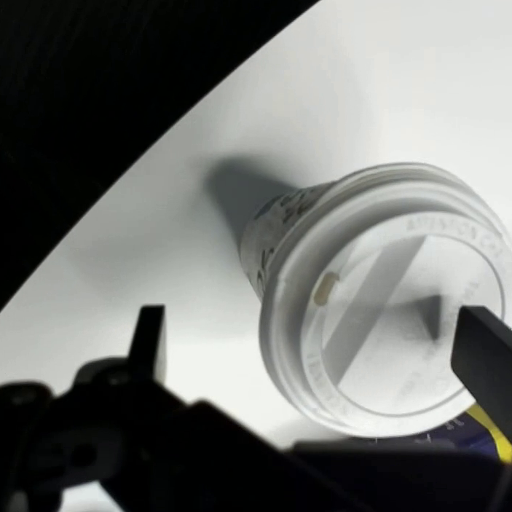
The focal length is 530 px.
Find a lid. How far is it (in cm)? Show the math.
Location: (375, 285)
Endpoints: (326, 425), (452, 198)
Span in the image = √((452 - 326)² + (425 - 198)²) = 260 px
Actual span ≈ 7.9 cm
Distance = focal length · actual span / span in the image = 530 · 7.9 / 260 = 16.1 cm
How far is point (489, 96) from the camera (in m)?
0.28
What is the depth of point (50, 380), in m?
0.28
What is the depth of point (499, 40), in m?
0.27
